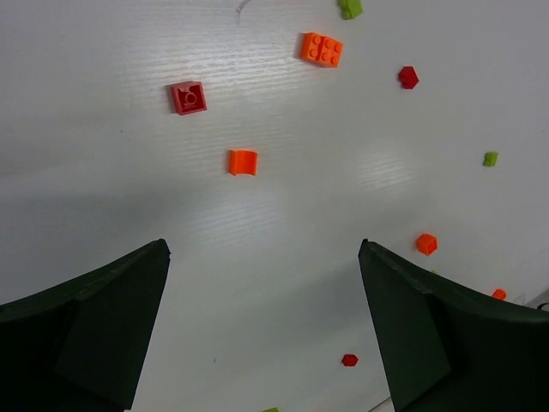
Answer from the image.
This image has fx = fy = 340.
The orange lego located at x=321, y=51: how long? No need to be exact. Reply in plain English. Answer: around 3 cm
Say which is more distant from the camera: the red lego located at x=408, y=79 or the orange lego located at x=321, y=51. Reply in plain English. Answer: The red lego is further away.
